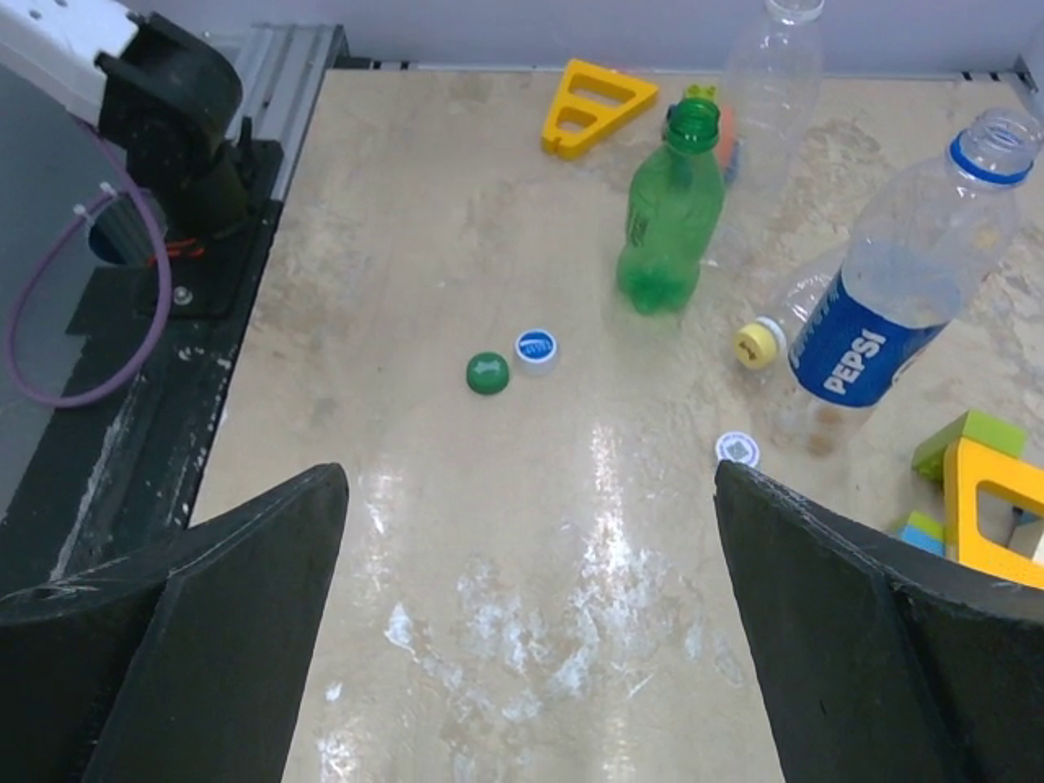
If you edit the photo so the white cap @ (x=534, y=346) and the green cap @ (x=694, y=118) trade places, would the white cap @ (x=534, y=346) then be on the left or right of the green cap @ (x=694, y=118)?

right

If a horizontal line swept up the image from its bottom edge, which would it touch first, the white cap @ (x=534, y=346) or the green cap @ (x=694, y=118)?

the white cap

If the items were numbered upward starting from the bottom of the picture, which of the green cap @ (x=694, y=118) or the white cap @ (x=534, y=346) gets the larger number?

the green cap

